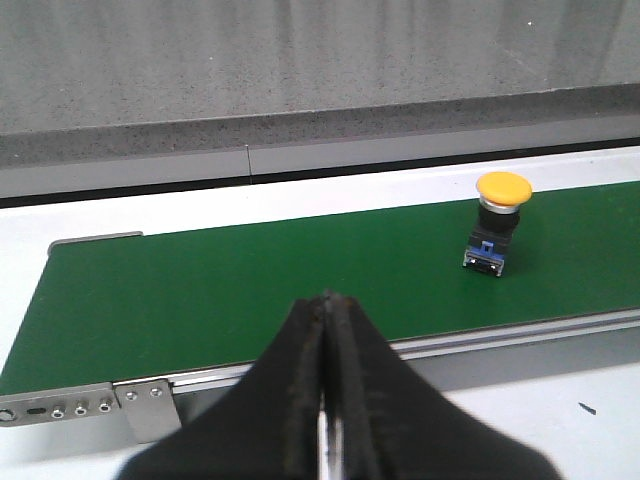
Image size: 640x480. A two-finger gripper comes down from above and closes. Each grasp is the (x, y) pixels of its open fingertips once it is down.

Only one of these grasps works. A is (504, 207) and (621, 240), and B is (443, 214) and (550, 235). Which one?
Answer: B

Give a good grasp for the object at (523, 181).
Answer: [[456, 209], [539, 226]]

